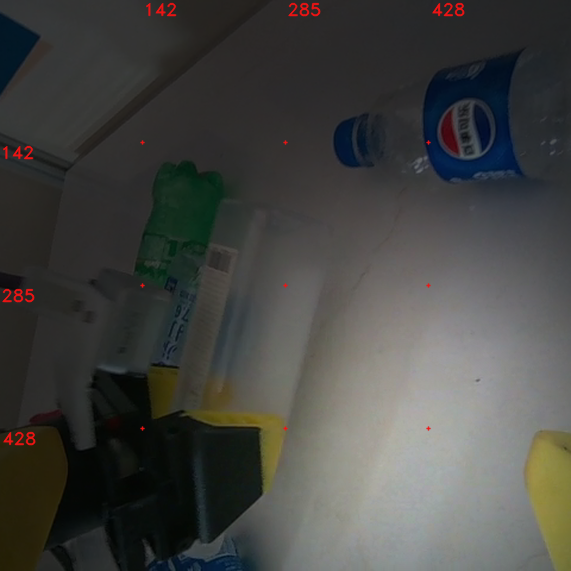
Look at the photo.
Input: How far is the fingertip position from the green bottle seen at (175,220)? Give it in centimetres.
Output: Around 31.4 centimeters.
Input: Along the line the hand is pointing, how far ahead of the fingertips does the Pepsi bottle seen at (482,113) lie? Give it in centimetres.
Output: Around 14.6 centimeters.
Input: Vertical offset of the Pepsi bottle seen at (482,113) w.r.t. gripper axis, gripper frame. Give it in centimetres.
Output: 4.8 centimeters up.
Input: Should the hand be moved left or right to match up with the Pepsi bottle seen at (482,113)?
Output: Right.
